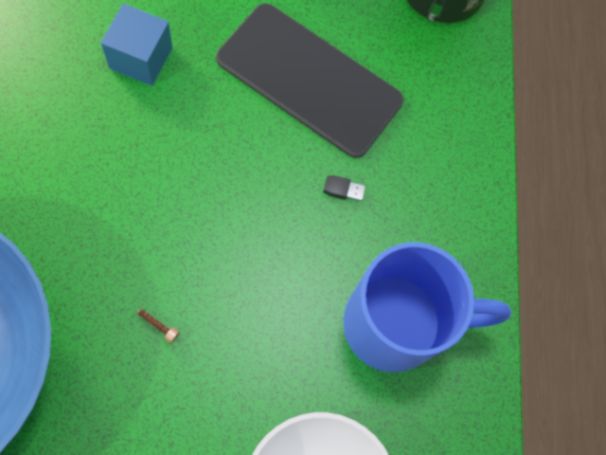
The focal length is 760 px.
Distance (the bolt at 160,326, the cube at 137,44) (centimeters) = 21.9
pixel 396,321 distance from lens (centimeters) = 57.6
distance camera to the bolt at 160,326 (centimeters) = 55.7
